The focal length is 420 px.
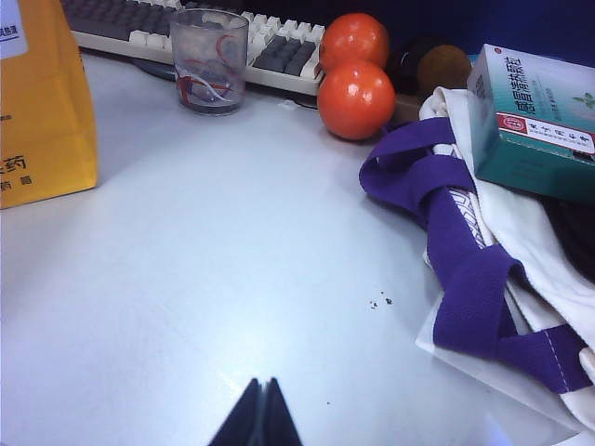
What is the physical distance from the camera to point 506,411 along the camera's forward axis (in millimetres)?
229

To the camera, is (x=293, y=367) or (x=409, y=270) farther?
(x=409, y=270)

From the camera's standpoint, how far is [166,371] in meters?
0.22

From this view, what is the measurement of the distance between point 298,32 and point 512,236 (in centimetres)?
40.1

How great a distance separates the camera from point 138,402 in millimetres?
210

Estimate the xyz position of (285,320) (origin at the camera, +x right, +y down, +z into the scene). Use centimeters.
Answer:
(-1.0, 6.0, 25.9)

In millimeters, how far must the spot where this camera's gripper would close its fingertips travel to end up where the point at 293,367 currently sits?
146

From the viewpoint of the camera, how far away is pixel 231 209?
337 mm

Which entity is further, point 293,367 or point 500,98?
point 500,98

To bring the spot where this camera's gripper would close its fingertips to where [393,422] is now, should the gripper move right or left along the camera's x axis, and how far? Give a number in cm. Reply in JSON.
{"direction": "right", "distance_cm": 5.5}

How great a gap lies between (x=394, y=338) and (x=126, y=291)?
0.547 ft

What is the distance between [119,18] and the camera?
1.793 feet

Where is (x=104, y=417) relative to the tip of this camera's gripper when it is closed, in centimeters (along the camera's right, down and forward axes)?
(-8.6, 5.6, 10.7)

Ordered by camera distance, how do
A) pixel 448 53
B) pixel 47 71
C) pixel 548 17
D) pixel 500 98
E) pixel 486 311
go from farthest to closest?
pixel 548 17 → pixel 448 53 → pixel 500 98 → pixel 47 71 → pixel 486 311

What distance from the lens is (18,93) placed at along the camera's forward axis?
0.26 metres

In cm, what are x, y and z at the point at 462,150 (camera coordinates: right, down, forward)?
(12.2, -5.4, 32.3)

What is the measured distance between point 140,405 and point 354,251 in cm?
17.3

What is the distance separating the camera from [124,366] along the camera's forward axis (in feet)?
0.73

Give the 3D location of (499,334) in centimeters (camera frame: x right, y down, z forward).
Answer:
(10.9, 6.2, 23.5)

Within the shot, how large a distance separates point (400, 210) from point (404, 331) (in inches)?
5.02

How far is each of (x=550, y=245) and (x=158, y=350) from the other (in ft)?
0.83

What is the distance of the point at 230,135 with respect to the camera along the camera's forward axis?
0.43m

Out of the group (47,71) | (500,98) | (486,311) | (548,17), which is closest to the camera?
(486,311)

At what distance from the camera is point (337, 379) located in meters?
0.23

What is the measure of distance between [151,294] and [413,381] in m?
0.16

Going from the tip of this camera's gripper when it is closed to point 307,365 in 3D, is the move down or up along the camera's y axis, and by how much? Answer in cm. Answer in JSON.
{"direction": "down", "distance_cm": 4.3}
